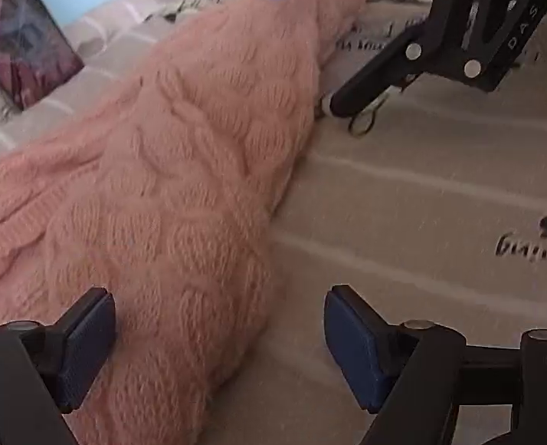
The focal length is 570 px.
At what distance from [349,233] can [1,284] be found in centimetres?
15.2

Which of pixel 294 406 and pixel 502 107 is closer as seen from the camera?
pixel 294 406

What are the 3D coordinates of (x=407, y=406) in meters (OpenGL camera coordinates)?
(0.019, -0.026, -0.078)

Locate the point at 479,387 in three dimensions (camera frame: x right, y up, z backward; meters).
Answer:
(0.036, -0.029, -0.093)

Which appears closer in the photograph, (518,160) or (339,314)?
(339,314)

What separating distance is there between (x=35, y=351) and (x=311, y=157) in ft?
0.571

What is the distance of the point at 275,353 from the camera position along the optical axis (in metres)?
0.179

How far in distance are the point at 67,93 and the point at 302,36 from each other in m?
0.194

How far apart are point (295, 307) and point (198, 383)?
0.050 m

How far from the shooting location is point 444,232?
196mm

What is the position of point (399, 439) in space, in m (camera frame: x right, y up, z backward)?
(0.017, -0.028, -0.070)

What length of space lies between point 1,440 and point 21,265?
0.194 meters

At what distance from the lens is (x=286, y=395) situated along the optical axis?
16.6 centimetres

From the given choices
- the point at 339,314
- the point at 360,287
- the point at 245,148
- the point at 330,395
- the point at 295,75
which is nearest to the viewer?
the point at 339,314

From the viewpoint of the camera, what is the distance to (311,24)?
30.0 cm

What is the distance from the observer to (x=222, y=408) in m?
0.167

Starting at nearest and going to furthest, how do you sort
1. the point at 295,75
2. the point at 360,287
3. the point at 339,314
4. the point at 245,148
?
the point at 339,314, the point at 360,287, the point at 245,148, the point at 295,75

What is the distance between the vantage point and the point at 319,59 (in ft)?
0.985

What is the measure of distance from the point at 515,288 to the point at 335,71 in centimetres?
17.7

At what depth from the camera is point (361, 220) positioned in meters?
0.214

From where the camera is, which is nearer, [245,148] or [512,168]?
[512,168]

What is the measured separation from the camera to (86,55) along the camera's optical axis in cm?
45.0

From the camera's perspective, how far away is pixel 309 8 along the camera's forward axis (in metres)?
0.308
